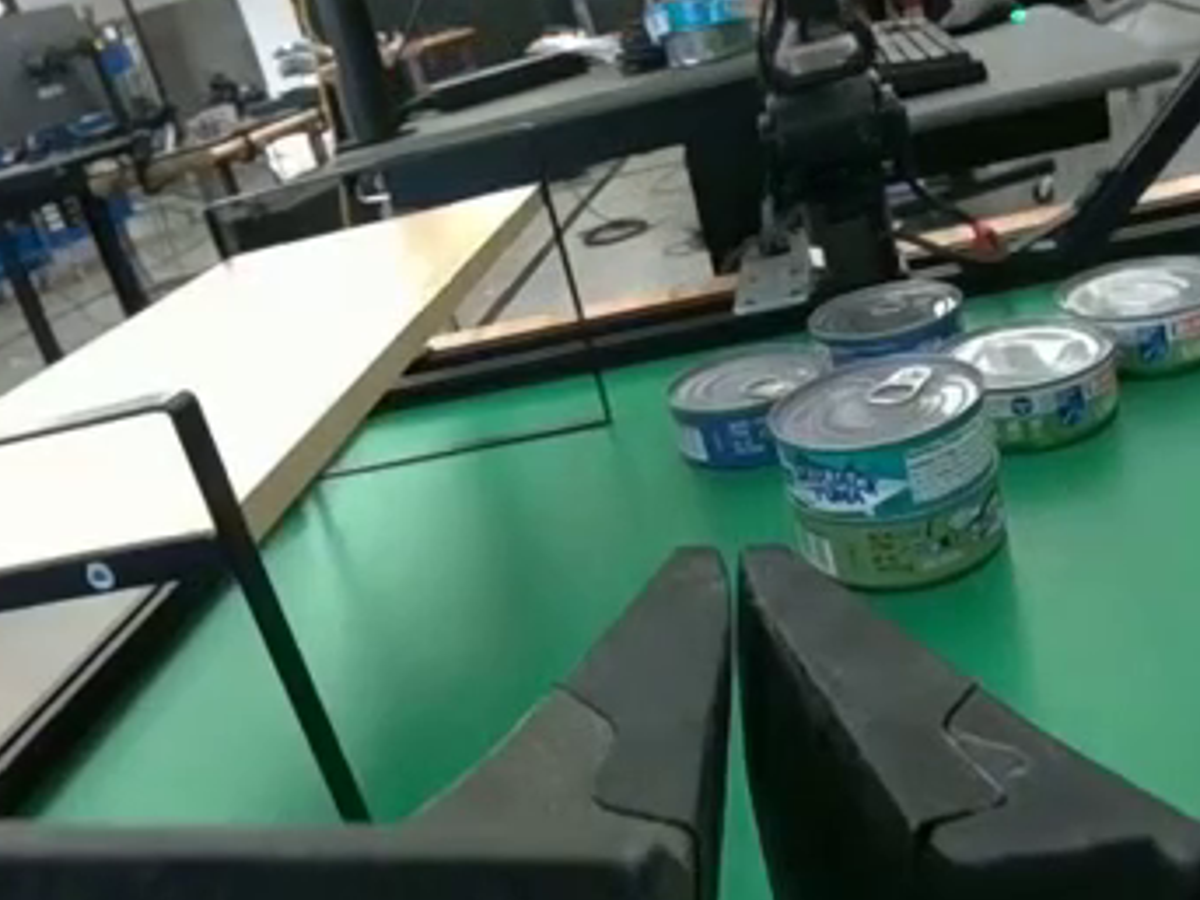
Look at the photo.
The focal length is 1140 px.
If the silver-topped can located at (1044, 362) and the blue-labelled can located at (725, 397) swapped places, which way would the blue-labelled can located at (725, 397) have to move across the image, left or right? Format: JSON
Answer:
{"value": "right"}
A list of the two items meant to run from left to right was accidentally written right to left. Which item heads that mistaken list, the silver-topped can located at (1044, 362) or the blue-labelled can located at (725, 397)? Format: JSON
Answer:
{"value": "the silver-topped can"}
If this photo were flipped top to bottom, which half would the silver can located at (879, 432) appear in, right or left? Format: JSON
Answer:
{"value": "right"}
Where would you grab the silver can located at (879, 432), its right or left side, to pull it out toward the nearest side edge of the image? Format: JSON
Answer:
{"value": "right"}
